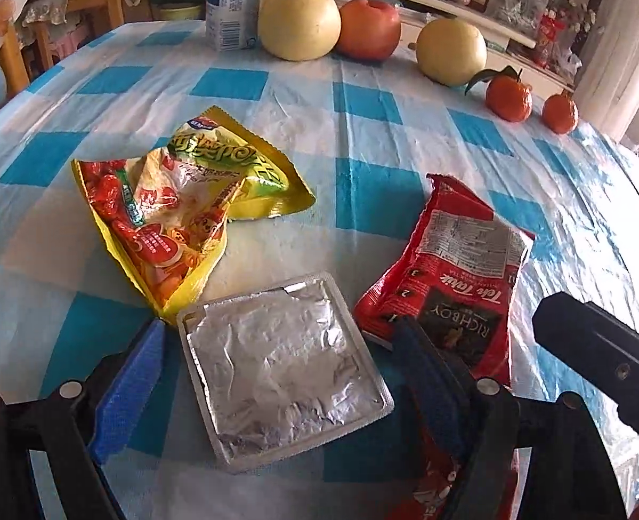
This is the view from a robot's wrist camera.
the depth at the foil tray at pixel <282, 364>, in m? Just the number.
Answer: 0.107
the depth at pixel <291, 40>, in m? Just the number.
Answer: 0.244
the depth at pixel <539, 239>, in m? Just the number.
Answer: 0.190
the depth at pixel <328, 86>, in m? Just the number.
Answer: 0.250
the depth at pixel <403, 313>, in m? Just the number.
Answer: 0.124
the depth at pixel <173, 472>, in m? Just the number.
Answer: 0.087
